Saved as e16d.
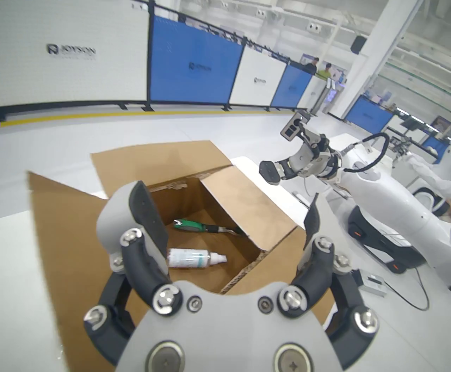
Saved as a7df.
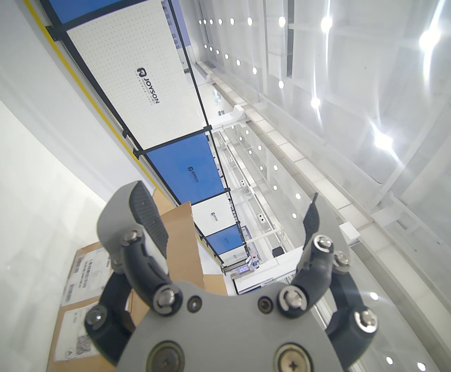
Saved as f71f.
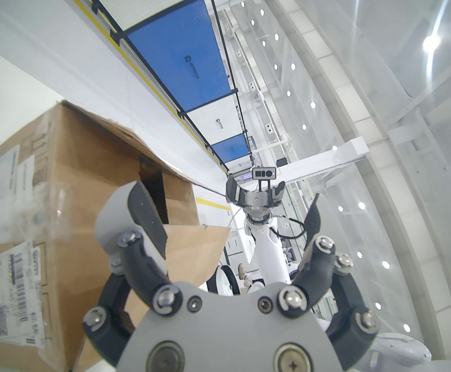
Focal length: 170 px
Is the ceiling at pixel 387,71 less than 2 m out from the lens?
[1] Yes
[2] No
2
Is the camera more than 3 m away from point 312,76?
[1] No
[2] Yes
2
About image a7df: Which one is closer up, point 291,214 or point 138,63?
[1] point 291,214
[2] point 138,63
2
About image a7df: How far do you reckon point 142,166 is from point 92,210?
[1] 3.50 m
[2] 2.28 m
2
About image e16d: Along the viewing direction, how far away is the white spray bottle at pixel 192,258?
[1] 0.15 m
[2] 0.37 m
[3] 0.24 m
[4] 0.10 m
2
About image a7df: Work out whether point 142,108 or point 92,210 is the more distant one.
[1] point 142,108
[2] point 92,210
1
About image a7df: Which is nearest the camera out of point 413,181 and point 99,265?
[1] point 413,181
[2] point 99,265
2
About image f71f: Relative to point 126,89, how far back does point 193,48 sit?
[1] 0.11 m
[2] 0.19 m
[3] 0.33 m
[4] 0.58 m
3
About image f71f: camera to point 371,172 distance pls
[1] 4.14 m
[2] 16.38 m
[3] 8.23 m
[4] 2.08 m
1
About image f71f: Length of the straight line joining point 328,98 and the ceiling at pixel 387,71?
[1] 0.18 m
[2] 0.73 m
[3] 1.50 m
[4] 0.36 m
3
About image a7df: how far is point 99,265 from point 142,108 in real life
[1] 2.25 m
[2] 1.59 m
1
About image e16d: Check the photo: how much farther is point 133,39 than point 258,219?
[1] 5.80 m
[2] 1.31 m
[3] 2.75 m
2
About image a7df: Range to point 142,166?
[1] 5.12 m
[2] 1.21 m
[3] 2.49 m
3
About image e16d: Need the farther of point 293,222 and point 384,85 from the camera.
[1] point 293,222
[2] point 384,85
2
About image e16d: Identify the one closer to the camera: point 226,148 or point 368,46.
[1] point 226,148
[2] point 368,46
1
